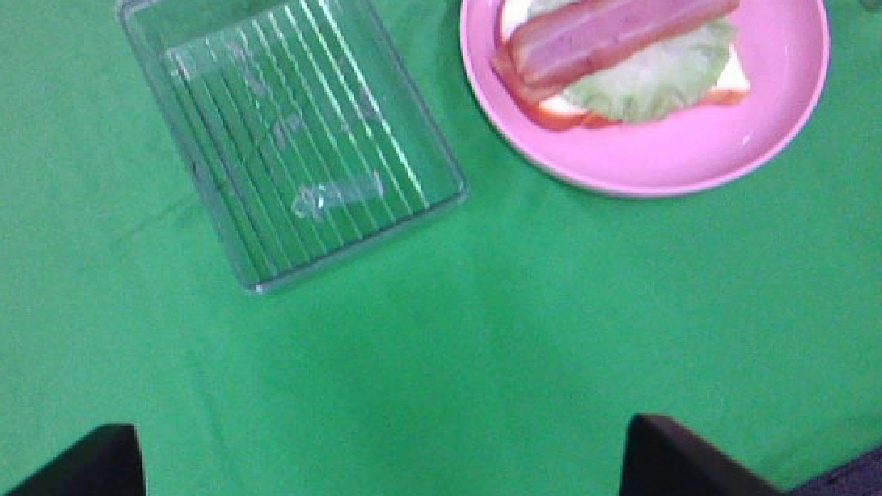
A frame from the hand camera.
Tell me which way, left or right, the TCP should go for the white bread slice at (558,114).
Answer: Right.
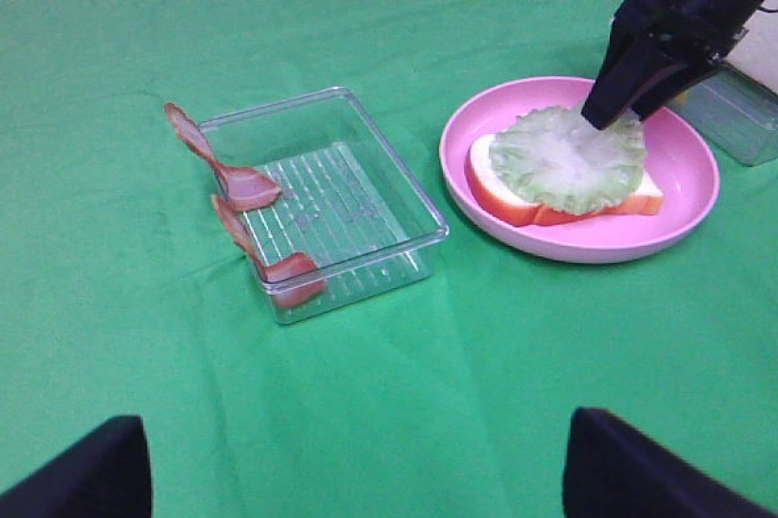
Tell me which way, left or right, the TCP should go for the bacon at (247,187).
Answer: Left.
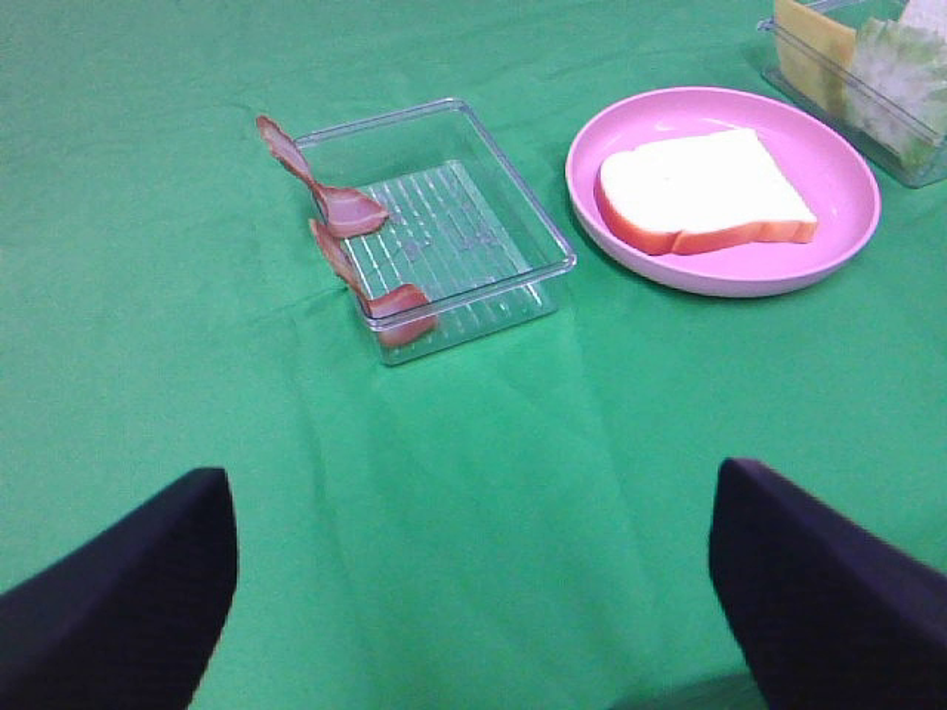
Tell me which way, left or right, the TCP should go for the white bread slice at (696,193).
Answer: Right.
